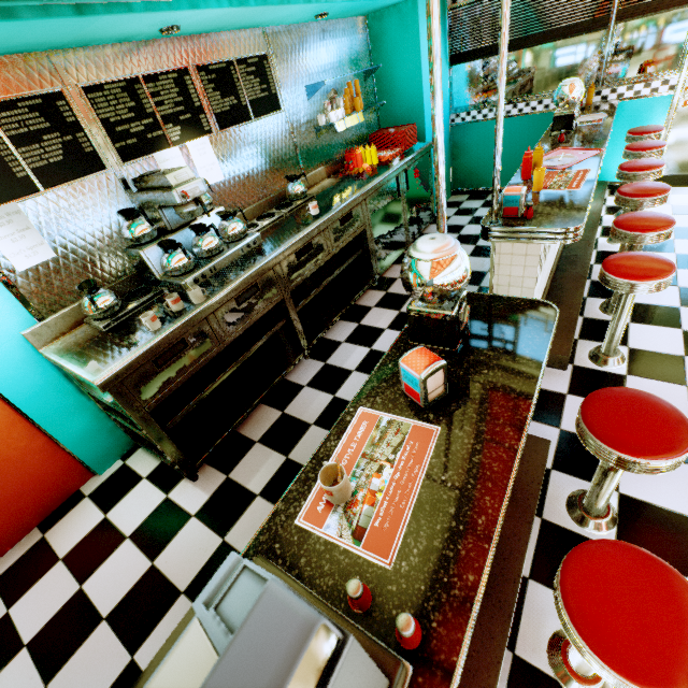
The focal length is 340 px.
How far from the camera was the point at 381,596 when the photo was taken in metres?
0.86

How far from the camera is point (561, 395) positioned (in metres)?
2.54

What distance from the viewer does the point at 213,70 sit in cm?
297

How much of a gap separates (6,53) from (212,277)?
5.29ft

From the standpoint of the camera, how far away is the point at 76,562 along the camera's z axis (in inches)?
92.0

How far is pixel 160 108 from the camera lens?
2.69 meters

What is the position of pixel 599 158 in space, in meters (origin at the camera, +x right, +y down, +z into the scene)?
(2.14, -1.55, 2.88)

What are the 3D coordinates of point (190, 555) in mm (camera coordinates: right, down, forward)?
(-984, 1356, 2209)

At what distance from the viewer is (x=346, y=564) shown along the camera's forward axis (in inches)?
36.5

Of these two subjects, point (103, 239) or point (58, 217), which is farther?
point (103, 239)

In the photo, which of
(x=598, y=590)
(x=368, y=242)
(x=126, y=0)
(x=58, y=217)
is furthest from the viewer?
(x=368, y=242)

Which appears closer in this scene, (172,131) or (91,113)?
(91,113)

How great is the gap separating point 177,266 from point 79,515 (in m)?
2.06

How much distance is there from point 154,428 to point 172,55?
285cm

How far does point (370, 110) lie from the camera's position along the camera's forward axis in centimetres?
489

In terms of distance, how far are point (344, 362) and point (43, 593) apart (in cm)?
266

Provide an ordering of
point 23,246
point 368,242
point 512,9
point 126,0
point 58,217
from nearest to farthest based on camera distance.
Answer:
1. point 126,0
2. point 23,246
3. point 58,217
4. point 368,242
5. point 512,9

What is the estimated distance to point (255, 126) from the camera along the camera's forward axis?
135 inches

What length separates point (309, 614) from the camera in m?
0.42

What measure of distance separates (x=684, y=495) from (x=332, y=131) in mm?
4773

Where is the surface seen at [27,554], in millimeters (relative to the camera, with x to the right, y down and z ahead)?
(-2272, 1508, 2469)

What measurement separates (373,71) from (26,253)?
455cm

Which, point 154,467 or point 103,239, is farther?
point 154,467
